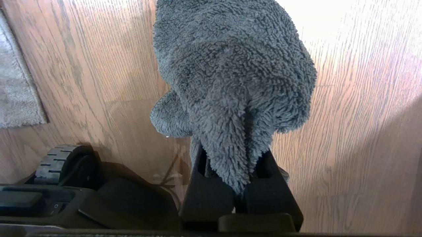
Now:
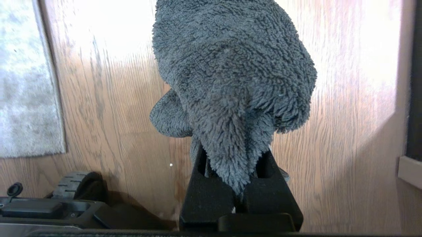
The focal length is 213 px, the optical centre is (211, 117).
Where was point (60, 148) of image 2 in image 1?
[39, 119]
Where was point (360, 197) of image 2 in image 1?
[375, 170]
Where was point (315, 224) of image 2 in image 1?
[322, 195]
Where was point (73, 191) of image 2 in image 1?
[58, 172]
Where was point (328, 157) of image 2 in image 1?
[348, 130]
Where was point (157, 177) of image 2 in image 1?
[153, 149]
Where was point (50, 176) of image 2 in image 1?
[36, 147]
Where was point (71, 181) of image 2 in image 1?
[54, 160]
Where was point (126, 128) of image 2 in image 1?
[112, 95]
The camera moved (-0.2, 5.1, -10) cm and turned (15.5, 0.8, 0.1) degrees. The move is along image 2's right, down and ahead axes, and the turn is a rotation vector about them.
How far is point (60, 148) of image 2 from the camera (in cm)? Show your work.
Match in image 1: (39, 119)
Lens distortion: small
Corrected for the turn = (39, 119) rotated by (-15.5, -0.8, -0.1) degrees = (27, 179)
Parallax in x = 27 - 60 = -33 px
Pixels from centre = 27 - 211 = -184 px
Depth = (focal length × move right - pixels from centre × move ahead) / parallax = (213 × (-0.2) - (-184) × (-10)) / (-33) = (-42.6 - 1840) / (-33) = -1882.6 / (-33) = 57.0 cm
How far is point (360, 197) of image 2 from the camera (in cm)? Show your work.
Match in image 1: (375, 170)
Lens distortion: small
Corrected for the turn = (375, 170) rotated by (-15.5, -0.8, -0.1) degrees = (389, 236)
Parallax in y = 236 - 197 = 39 px
Pixels from centre = 236 - 117 = 119 px
Depth = (focal length × move down - pixels from centre × move ahead) / parallax = (213 × 5.1 - 119 × (-10)) / 39 = (1086.3 - (-1190)) / 39 = 2276.3 / 39 = 58.4 cm
